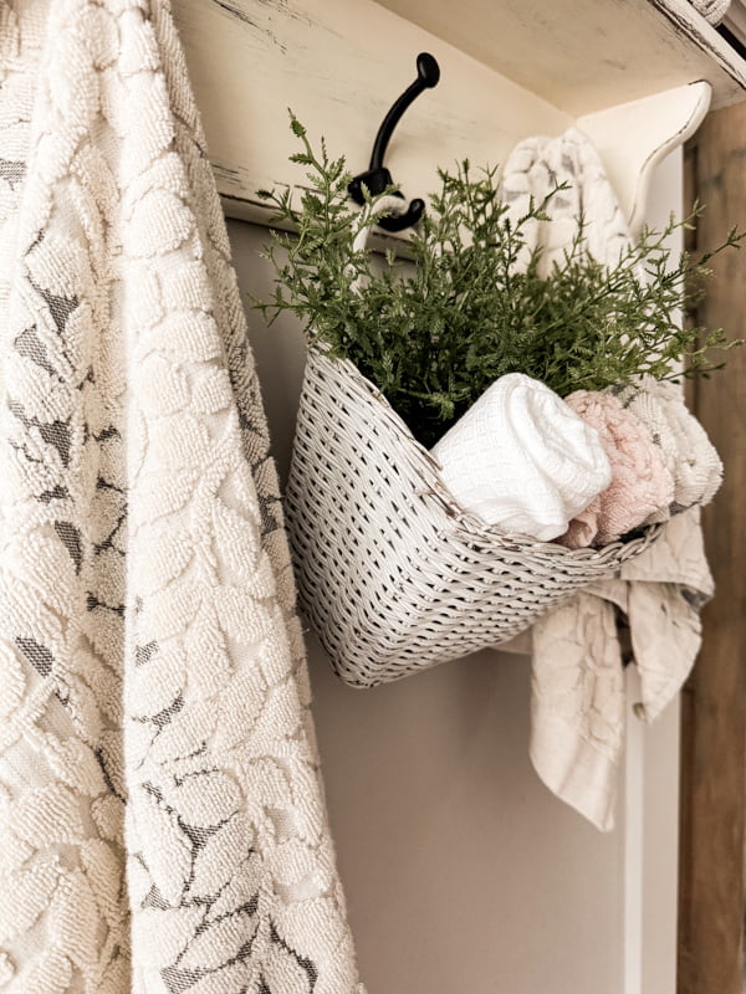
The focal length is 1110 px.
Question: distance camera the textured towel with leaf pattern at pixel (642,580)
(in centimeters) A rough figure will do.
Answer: Maybe 98 centimeters.

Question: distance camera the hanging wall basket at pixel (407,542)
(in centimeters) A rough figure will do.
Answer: Maybe 70 centimeters.

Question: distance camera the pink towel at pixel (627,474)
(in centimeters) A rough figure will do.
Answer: Maybe 71 centimeters.

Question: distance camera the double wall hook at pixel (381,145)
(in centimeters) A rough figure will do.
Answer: Maybe 85 centimeters.

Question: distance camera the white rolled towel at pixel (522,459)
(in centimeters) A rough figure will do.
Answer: Maybe 64 centimeters.

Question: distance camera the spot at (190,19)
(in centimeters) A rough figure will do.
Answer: Maybe 75 centimeters.

